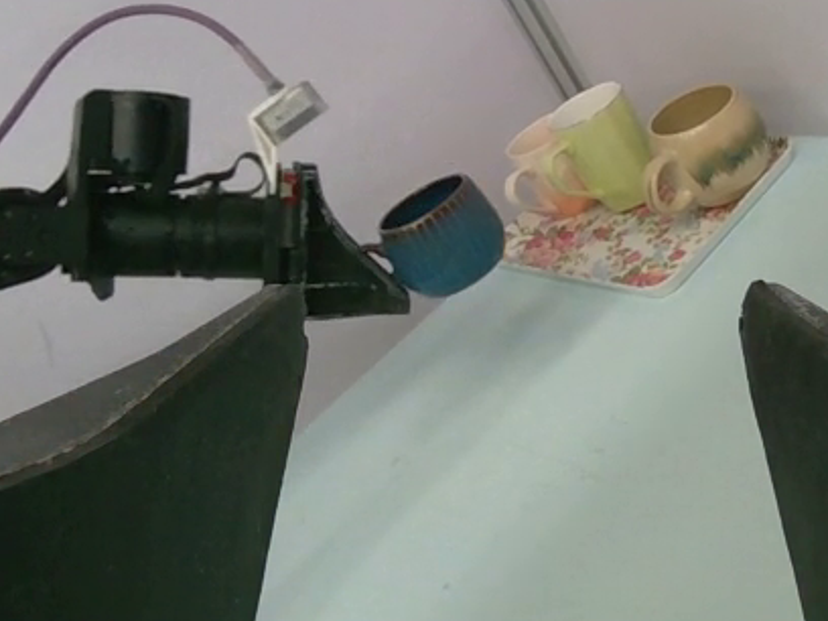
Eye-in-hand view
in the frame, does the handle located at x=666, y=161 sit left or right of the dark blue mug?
Right
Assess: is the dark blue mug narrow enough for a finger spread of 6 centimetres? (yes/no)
No
